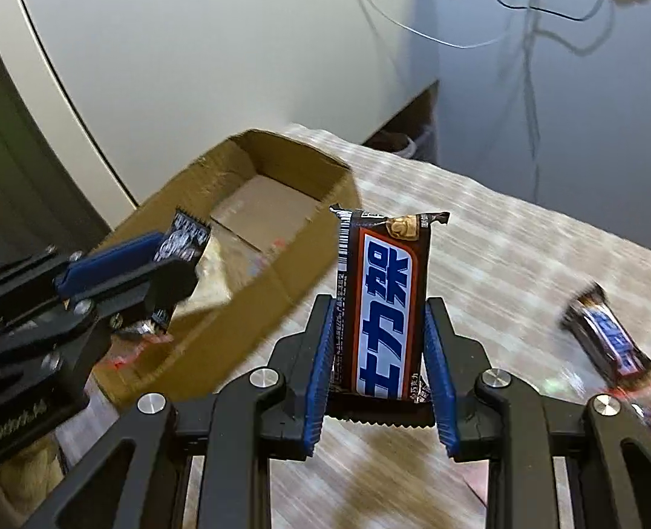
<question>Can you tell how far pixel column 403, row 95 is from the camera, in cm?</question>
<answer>63.4 cm.</answer>
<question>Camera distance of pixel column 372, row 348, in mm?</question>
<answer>111 mm.</answer>
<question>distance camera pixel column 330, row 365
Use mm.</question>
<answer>104 mm.</answer>
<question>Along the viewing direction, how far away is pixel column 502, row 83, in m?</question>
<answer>0.594 m.</answer>
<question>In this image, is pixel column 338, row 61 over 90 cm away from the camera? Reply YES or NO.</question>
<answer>NO.</answer>
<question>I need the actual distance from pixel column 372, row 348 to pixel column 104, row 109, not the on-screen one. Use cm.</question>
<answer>34.9 cm.</answer>
